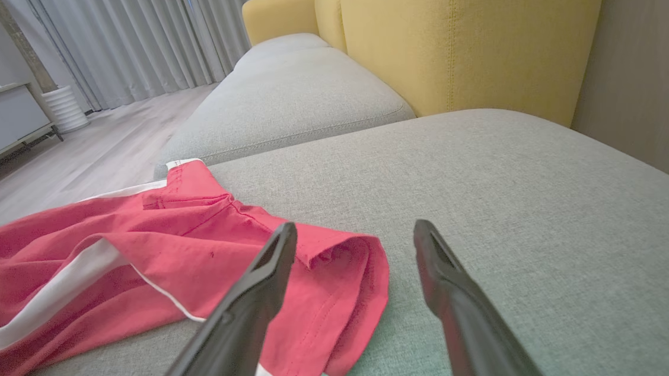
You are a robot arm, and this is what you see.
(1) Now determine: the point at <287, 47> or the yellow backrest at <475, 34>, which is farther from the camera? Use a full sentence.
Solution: Given the point at <287, 47> and the yellow backrest at <475, 34>, the farther one from the lens is the point at <287, 47>.
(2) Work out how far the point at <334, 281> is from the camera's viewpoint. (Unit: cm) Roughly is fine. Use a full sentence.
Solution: From where the picture was taken, the point at <334, 281> is about 18 centimeters away.
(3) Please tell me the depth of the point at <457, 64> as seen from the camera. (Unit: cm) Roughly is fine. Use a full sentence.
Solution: The point at <457, 64> sits 52 centimeters from the camera.
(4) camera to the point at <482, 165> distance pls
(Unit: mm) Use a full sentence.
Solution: In camera coordinates, the point at <482, 165> has a depth of 292 millimeters.
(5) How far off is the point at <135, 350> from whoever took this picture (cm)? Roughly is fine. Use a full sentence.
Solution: From the lens, the point at <135, 350> is about 18 centimeters away.
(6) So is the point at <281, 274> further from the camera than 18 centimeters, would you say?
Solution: nope
